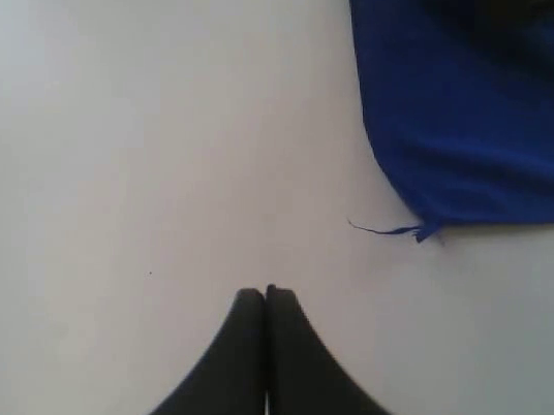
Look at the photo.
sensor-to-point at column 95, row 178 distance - 30.3cm.
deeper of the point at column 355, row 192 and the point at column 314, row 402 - The point at column 355, row 192.
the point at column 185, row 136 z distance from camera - 31.2cm.
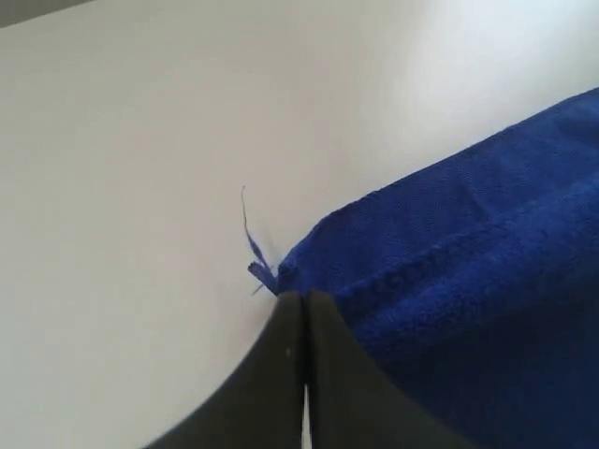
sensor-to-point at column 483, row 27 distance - 33.5cm.
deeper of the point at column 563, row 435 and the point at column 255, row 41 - The point at column 255, row 41.
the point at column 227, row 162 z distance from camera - 27.3cm.
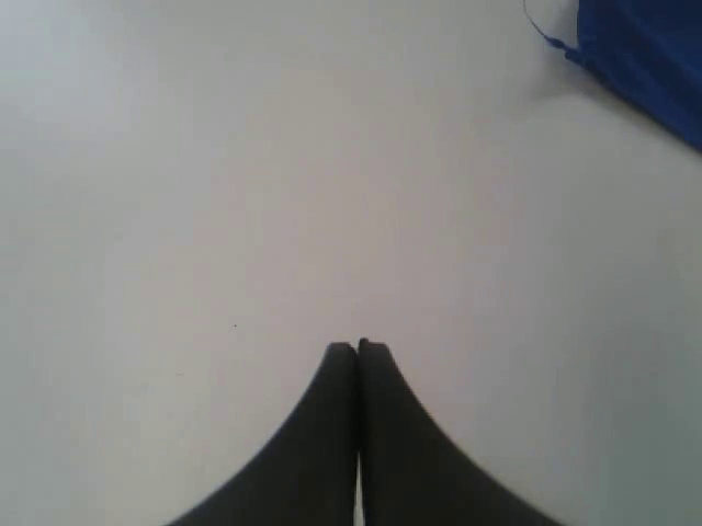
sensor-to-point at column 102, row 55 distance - 33.5cm.
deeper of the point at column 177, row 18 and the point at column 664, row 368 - The point at column 177, row 18.
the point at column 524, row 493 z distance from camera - 27.0cm.
